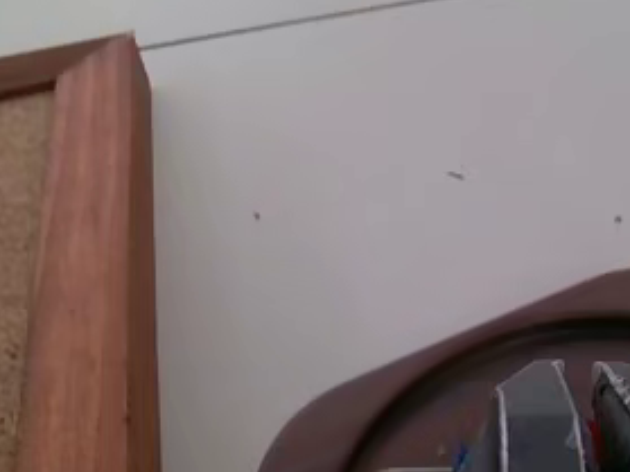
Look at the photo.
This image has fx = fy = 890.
The point at [57, 292] is how far from the camera? Reply in plain English.
It's about 16.9 cm away.
Under 30 cm from the camera, the thin pin seen at [418, 470]?
yes
From the camera's point of view, is the point at [371, 421] or the point at [558, 263] farther away? Reply in plain English.
The point at [558, 263] is further away.
What's the camera-distance offset of the point at [86, 294] beyond the point at [511, 360]? Reply in plain English.
The point at [86, 294] is farther by 2.4 cm.
